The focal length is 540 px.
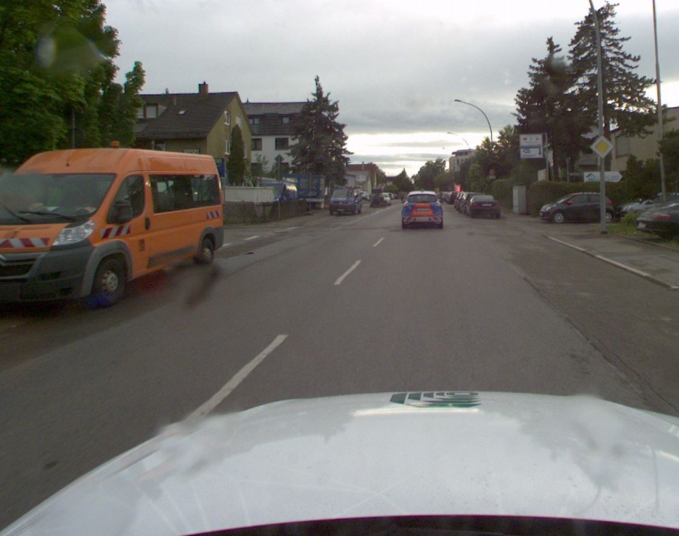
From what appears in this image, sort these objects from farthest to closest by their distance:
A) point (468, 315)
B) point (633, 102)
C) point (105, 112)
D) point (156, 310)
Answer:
1. point (633, 102)
2. point (105, 112)
3. point (156, 310)
4. point (468, 315)

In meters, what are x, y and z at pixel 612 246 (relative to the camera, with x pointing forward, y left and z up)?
(13.18, -7.09, 0.49)

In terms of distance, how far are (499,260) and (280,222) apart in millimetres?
20172

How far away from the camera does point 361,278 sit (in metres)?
9.58

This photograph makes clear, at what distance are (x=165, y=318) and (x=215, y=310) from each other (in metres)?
0.61

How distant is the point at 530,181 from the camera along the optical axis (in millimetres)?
32600

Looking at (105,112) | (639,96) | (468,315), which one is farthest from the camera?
(639,96)

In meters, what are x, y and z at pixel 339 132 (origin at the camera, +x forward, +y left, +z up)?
(53.35, -0.17, 13.29)

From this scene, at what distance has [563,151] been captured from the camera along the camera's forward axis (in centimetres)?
2822

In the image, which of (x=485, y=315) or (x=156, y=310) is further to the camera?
(x=156, y=310)

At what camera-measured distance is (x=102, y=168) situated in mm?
9118

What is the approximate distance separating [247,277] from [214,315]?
3498mm

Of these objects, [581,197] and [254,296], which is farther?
[581,197]

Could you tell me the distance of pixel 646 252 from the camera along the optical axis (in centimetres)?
1197

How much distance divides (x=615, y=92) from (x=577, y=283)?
79.5 feet

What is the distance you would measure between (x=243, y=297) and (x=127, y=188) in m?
3.12

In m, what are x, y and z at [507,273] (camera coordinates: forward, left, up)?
(9.57, -3.06, -0.12)

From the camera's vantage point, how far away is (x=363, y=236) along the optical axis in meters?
18.8

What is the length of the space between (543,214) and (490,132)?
2524cm

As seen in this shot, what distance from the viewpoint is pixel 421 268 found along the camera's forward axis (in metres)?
10.6

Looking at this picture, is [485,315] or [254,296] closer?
[485,315]

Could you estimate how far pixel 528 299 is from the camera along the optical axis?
7273 mm

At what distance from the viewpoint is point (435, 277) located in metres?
9.42
